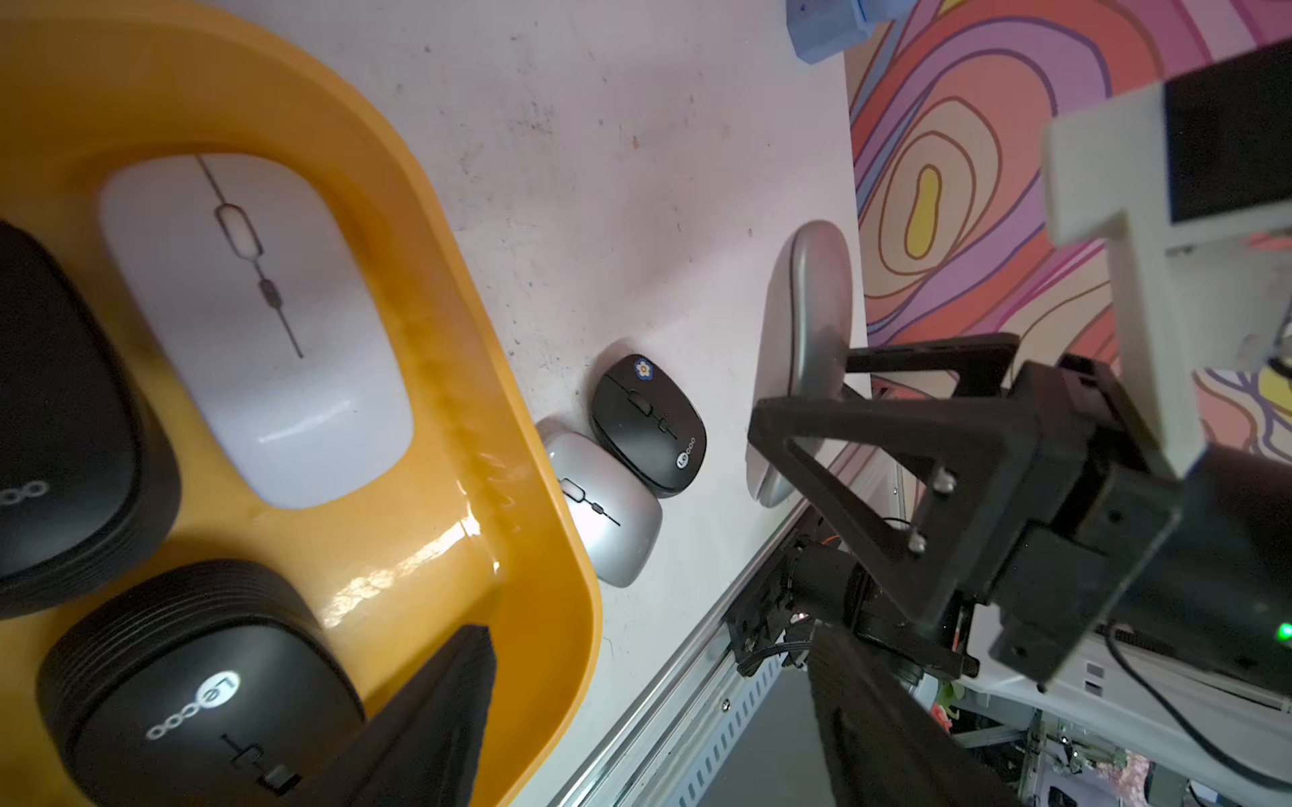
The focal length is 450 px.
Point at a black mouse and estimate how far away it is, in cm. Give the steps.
Position in the image: (648, 424)
Opposite edges: (602, 376), (697, 471)
Size in pixels = √((697 − 602)² + (471 − 376)²) = 134 px
Physical size ≈ 8.4 cm
Distance = focal length × physical size / size in pixels = 450 × 8.4 / 134 = 28.2 cm
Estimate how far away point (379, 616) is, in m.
0.19
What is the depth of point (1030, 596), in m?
0.13
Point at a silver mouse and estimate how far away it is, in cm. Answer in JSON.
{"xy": [616, 511], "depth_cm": 25.0}
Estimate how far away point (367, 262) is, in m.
0.17
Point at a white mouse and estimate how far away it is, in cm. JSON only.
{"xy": [226, 242], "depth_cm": 13.4}
